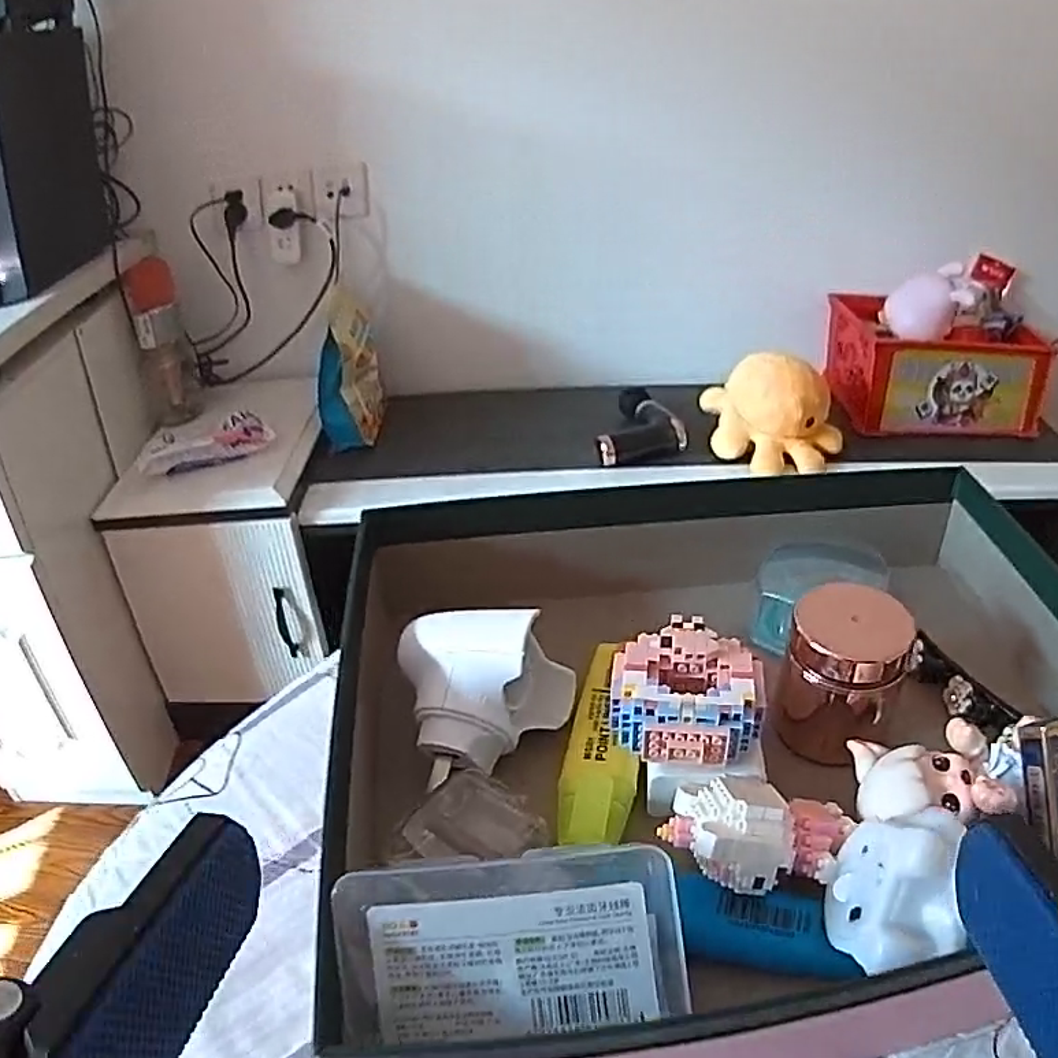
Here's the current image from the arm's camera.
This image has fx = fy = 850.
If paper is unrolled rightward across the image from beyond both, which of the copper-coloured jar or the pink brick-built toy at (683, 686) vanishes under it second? the copper-coloured jar
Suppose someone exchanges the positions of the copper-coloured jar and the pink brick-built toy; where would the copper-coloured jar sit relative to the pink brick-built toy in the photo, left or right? left
